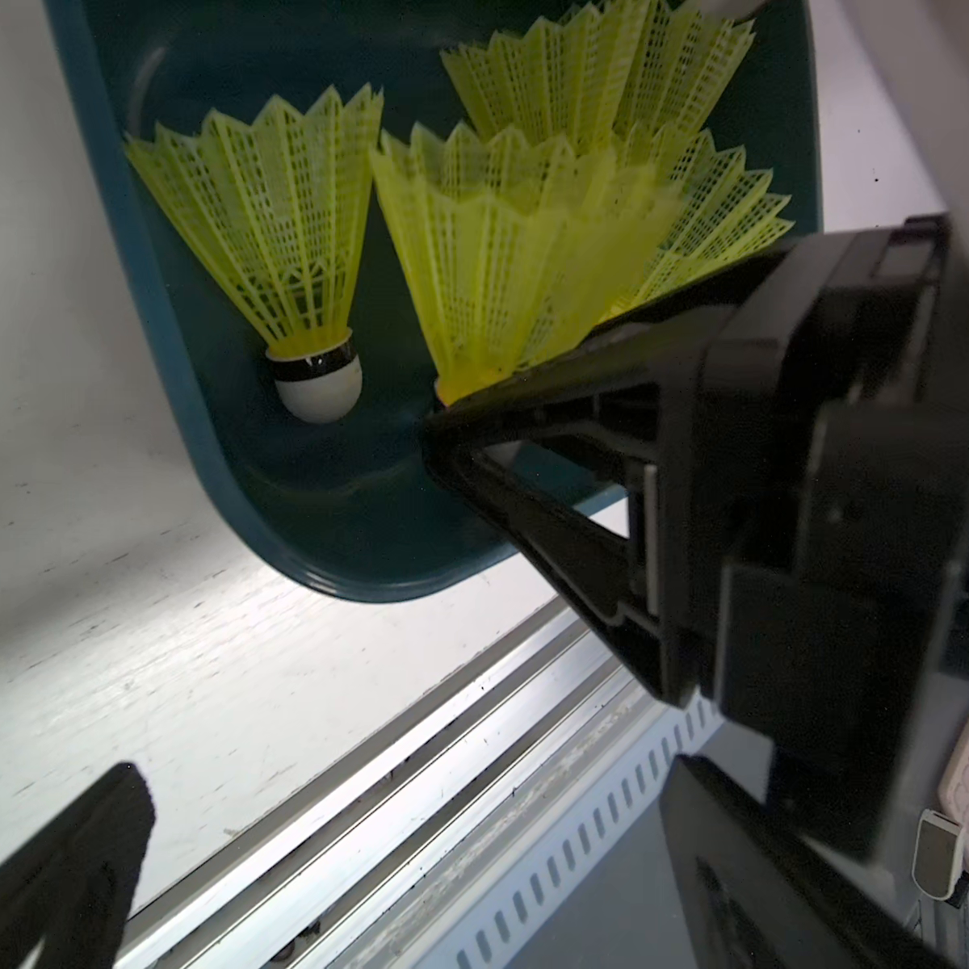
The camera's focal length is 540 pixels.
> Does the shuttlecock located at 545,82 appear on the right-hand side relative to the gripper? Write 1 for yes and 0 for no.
1
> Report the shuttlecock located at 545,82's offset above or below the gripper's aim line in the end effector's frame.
up 11.6 centimetres
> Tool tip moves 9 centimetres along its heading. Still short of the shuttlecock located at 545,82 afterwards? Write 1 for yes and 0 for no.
1
